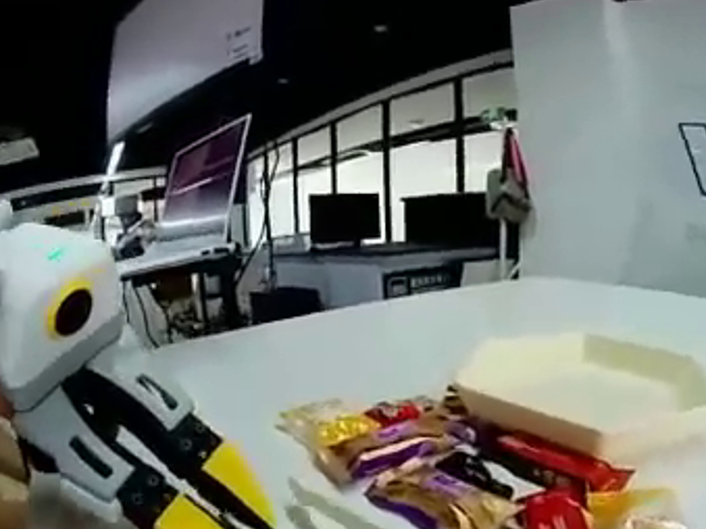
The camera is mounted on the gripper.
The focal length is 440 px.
> Estimate how far from the lens the cream tray container at pixel (592, 386) is. (in cm)
32.6
> the point at (430, 248) vs the point at (686, 402), which is further away
point at (430, 248)
> How distant is the point at (348, 438) from the cream tray container at pixel (592, 386)? (in cm)
22.0
> Tell me if the point at (569, 26) is farther away than the point at (477, 407). Yes or no?
Yes
